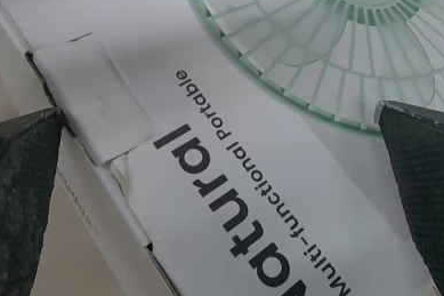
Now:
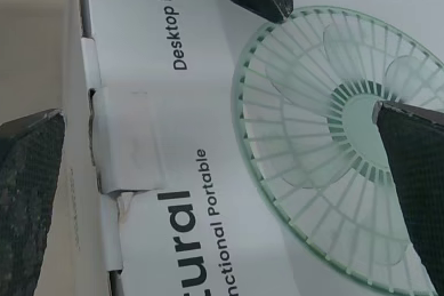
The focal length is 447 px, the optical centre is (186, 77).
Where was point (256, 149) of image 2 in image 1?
[239, 43]
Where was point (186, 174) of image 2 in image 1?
[175, 106]
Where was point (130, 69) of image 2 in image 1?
[56, 14]
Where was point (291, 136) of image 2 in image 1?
[271, 13]
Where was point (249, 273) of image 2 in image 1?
[290, 182]
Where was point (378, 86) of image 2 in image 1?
out of view
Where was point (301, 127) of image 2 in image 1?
out of view
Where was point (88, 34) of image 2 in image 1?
out of view
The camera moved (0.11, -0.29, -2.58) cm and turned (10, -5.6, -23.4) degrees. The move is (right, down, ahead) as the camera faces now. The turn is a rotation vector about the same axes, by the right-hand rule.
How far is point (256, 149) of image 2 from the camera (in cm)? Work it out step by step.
In image 1: (239, 43)
Lens distortion: small
With the camera's turn undone = (239, 43) rotated by (-10, 5.6, 23.4) degrees = (277, 153)
Parallax in x = 277 − 256 = 21 px
Pixels from centre = 277 − 186 = 91 px
Depth = (focal length × move right − pixels from centre × move ahead) ÷ parallax = (447 × 0.11 − 91 × (-2.58)) ÷ 21 = (49.17 − (-234.78)) ÷ 21 = 283.95 ÷ 21 = 13.5 cm
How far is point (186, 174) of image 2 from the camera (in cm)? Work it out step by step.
In image 1: (175, 106)
Lens distortion: small
With the camera's turn undone = (175, 106) rotated by (-10, 5.6, 23.4) degrees = (191, 186)
Parallax in y = 186 − 174 = 12 px
Pixels from centre = 186 − 77 = 109 px
Depth = (focal length × move down − pixels from centre × move ahead) ÷ parallax = (447 × (-0.29) − 109 × (-2.58)) ÷ 12 = (-129.63 − (-281.22)) ÷ 12 = 151.59 ÷ 12 = 12.6 cm
